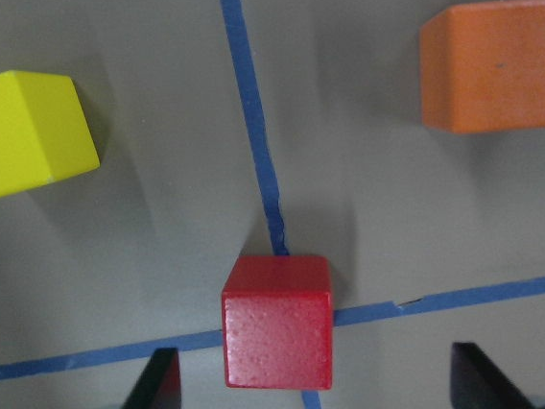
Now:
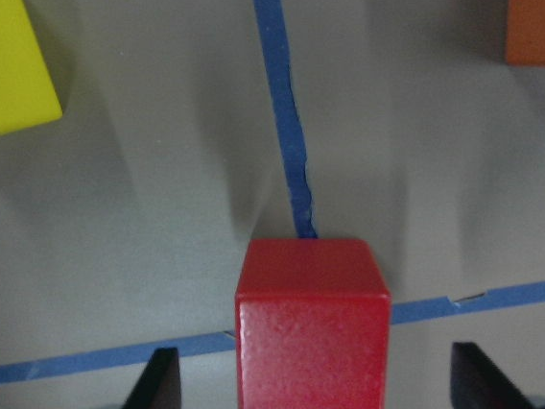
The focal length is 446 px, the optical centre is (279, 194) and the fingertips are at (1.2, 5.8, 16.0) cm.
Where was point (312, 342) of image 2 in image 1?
[277, 328]
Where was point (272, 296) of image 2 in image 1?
[247, 293]
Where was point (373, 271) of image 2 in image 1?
[324, 276]
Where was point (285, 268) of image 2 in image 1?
[260, 275]
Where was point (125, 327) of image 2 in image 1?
[143, 327]
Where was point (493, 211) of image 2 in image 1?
[423, 235]
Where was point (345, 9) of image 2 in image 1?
[303, 88]
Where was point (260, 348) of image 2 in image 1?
[240, 333]
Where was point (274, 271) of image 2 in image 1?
[252, 277]
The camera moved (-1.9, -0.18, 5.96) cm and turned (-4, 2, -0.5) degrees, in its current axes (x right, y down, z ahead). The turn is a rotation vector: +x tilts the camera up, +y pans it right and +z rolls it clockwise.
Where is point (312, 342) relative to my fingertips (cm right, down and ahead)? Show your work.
Match in image 1: (277, 328)
Lens distortion: small
Without the rotation = (277, 328) rotated by (4, -2, 0.5) degrees = (261, 295)
Parallax in x = 261 - 312 = -51 px
Pixels from centre = 261 - 279 = -18 px
Depth = (focal length * move right - pixels from centre * move ahead) / parallax = (446 * (-1.9) - (-18) * 5.96) / (-51) = (-847.4 - (-107.28)) / (-51) = -740.12 / (-51) = 14.5 cm
Right of the camera = (x - centre x) * depth / focal length = (312 - 279) * 14.5 / 446 = 1.1 cm
Down from the camera = (y - centre y) * depth / focal length = (342 - 194) * 14.5 / 446 = 4.8 cm
From the fingertips = (right, down, depth) - fingertips = (1.1, 4.8, 14.5) - (1.2, 5.8, 16.0) = (-0.1, -1.0, -1.5) cm
If I closed now, would that point be between the fingertips? maybe
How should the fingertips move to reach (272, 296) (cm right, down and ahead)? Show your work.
Match in image 1: (247, 293)
Lens distortion: small
Without the rotation = (247, 293) rotated by (4, -2, 0.5) degrees = (231, 261)
Parallax in x = 231 - 272 = -41 px
Pixels from centre = 231 - 279 = -48 px
Depth = (focal length * move right - pixels from centre * move ahead) / parallax = (446 * (-1.9) - (-48) * 5.96) / (-41) = (-847.4 - (-286.08)) / (-41) = -561.32 / (-41) = 13.7 cm
Right of the camera = (x - centre x) * depth / focal length = (272 - 279) * 13.7 / 446 = -0.2 cm
Down from the camera = (y - centre y) * depth / focal length = (296 - 194) * 13.7 / 446 = 3.1 cm
From the fingertips = (right, down, depth) - fingertips = (-0.2, 3.1, 13.7) - (1.2, 5.8, 16.0) = (-1.4, -2.7, -2.3) cm
If I closed now, would that point be between the fingertips? no
